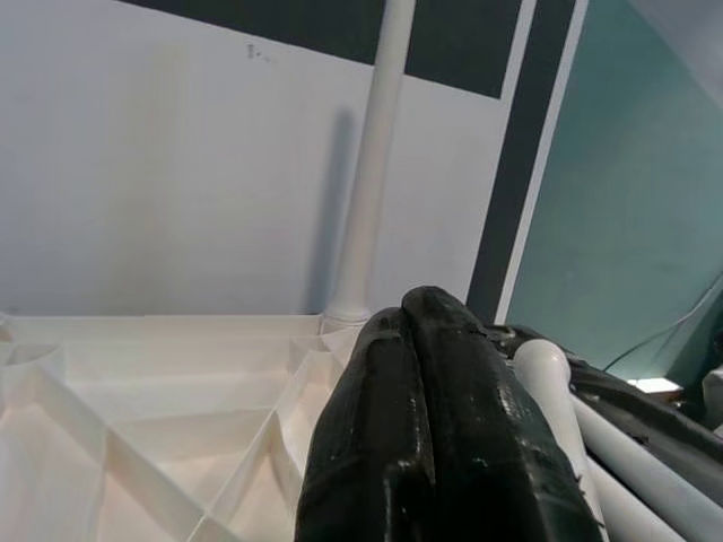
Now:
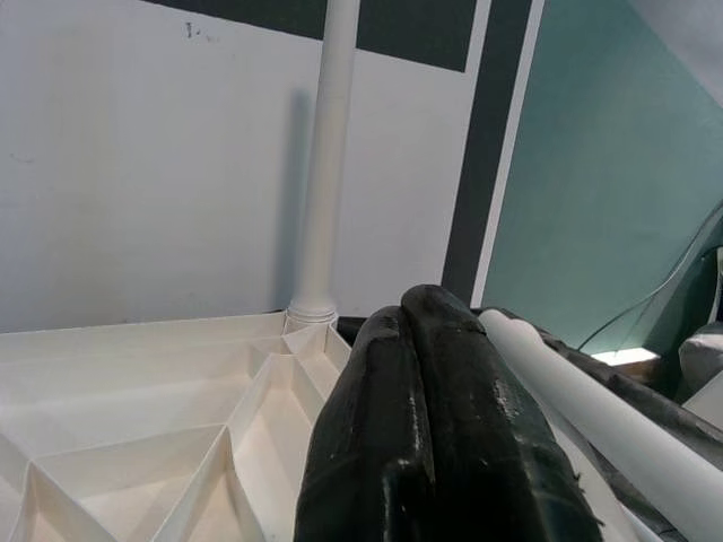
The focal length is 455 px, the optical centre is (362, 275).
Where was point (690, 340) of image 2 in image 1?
[715, 372]
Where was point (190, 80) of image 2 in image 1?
[248, 97]
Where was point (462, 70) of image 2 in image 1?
[497, 97]
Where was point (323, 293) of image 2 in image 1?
[361, 297]
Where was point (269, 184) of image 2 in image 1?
[312, 195]
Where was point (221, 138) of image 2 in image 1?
[272, 150]
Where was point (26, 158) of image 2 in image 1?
[99, 161]
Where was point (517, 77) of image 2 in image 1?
[550, 105]
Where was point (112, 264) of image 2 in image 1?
[164, 261]
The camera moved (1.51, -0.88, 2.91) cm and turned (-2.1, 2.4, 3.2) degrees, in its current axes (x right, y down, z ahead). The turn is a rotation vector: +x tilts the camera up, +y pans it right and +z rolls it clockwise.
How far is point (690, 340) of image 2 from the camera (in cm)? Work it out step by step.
Same point in image 1: (715, 372)
Lens distortion: small
Corrected for the turn = (715, 372) rotated by (2.1, -2.4, -3.2) degrees = (688, 333)
Shift in y = 333 - 340 = -7 px, too small to triangulate
Depth ~ 106.8 cm
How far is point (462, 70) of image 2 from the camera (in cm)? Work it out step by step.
Same point in image 1: (497, 97)
Lens distortion: small
Corrected for the turn = (497, 97) rotated by (2.1, -2.4, -3.2) degrees = (468, 73)
Shift in x = 468 - 462 = 6 px, too small to triangulate
Depth ~ 55.5 cm
